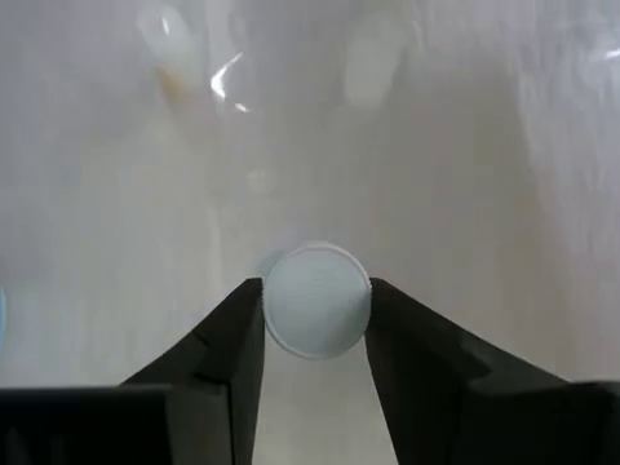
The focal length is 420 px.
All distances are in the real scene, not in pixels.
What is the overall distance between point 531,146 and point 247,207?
0.198 m

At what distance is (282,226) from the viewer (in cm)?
27.8

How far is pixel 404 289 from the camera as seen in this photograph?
0.267 metres

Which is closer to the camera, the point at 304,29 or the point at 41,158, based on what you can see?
the point at 41,158

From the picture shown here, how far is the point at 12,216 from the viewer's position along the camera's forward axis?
0.278 m

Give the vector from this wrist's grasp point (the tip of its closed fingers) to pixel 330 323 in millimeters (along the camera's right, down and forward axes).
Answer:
(1, 3, -12)

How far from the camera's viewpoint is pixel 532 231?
0.279 metres

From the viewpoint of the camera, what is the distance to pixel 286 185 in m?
0.286

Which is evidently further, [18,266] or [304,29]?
[304,29]

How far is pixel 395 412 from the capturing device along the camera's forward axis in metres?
0.086

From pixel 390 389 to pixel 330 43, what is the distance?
11.38 inches

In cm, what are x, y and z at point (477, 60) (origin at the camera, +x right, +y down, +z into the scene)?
(12.2, -12.6, 31.3)

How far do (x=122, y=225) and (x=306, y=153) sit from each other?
0.135m

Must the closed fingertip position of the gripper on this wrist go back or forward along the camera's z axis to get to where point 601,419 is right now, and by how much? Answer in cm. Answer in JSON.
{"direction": "back", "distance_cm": 7.0}

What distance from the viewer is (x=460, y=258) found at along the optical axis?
273 millimetres

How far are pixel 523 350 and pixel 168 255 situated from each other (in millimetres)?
227

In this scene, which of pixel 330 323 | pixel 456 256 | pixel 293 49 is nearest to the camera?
pixel 330 323

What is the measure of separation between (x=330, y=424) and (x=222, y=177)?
0.170 metres

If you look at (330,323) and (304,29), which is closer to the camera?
(330,323)

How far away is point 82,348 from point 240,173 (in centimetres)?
15.1

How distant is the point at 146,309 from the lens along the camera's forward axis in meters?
0.262

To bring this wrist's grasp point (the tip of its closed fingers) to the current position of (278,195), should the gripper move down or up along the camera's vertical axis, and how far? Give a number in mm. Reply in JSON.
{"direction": "up", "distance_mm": 43}

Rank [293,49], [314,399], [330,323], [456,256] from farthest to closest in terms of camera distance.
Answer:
1. [293,49]
2. [456,256]
3. [314,399]
4. [330,323]

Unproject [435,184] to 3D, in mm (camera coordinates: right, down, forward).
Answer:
(84, -32, 287)

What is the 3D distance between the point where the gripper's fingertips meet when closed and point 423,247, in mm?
179

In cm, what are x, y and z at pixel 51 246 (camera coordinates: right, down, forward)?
(-17.5, 0.9, 27.3)

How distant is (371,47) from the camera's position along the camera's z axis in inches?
12.47
